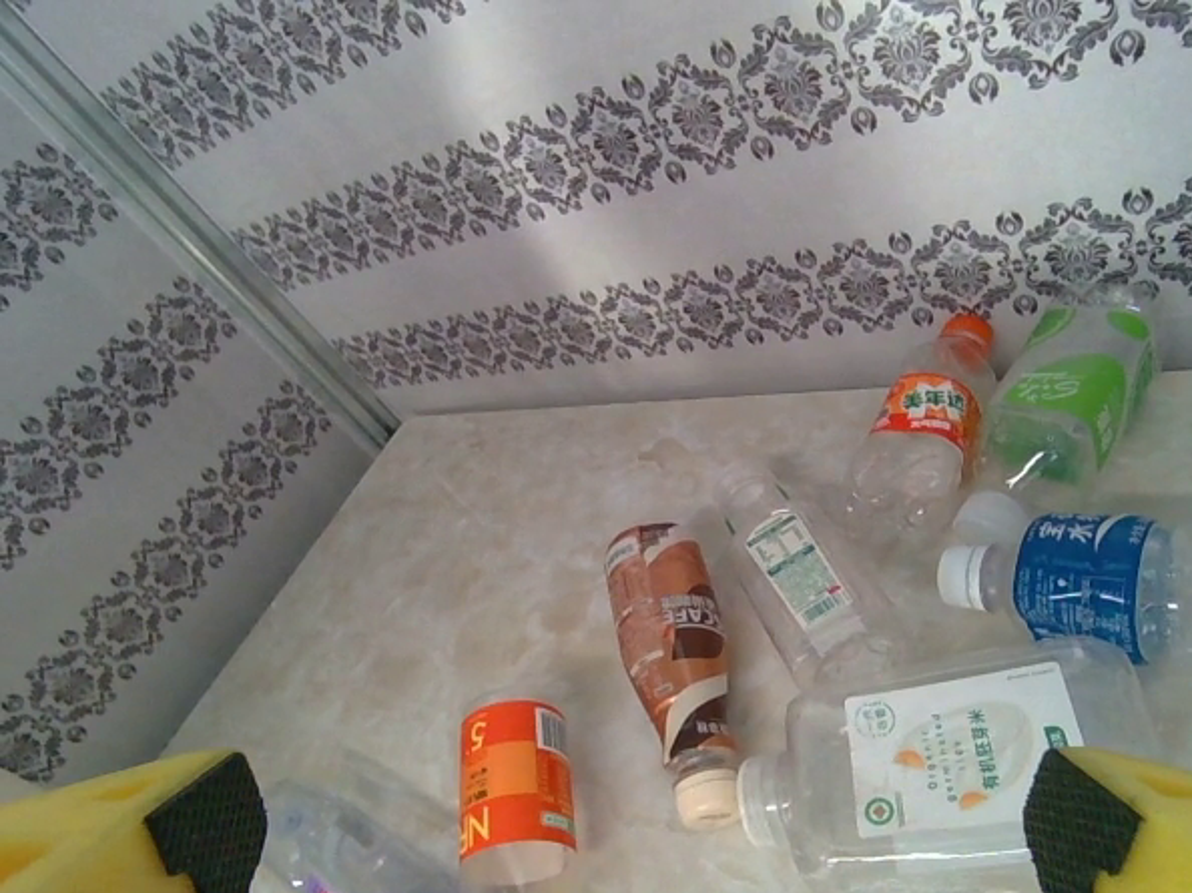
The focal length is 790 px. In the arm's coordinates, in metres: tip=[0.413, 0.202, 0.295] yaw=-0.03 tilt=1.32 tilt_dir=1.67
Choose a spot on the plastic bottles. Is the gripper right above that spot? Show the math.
Plastic bottles: at (944, 773)
Where the gripper would land: below the image
Gap right in the image: about 0.013 m
Gap up in the image: about 0.105 m
Image right, in the arm's axes = (cos(yaw), sin(yaw)) = (cos(-0.03), sin(-0.03)) = (1.000, -0.030)
Image up, in the arm's axes = (-sin(yaw), cos(yaw)) = (0.030, 1.000)
Move = gap right * image right + gap up * image up = 0.013 * (1.000, -0.030) + 0.105 * (0.030, 1.000) = (0.016, 0.105) m
Goal = tip + move = (0.413, 0.202) + (0.016, 0.105) = (0.429, 0.307) m
Length of the move = sqrt(0.016^2 + 0.105^2) = 0.106 m
Lined up (within 0.02 m)? 0.106 >= 0.02, so no
